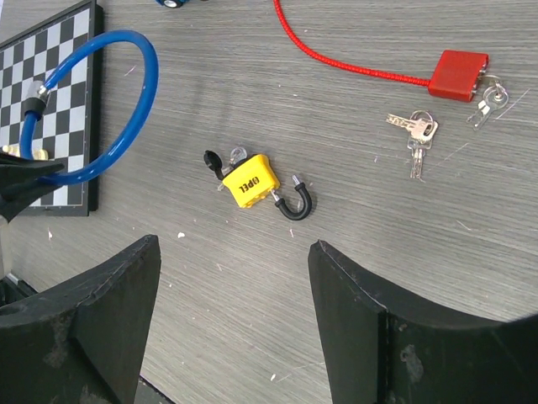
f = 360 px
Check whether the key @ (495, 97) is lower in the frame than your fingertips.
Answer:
no
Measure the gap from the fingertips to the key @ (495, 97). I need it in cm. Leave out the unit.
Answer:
24.9
